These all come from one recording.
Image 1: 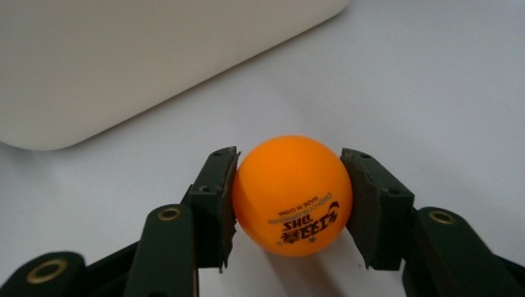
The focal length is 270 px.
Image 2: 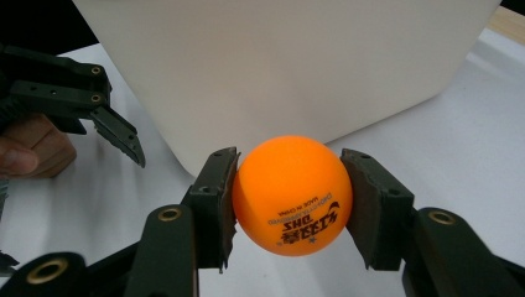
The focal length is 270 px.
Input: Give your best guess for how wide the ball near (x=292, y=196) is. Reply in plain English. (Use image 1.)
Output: 3.3 centimeters wide.
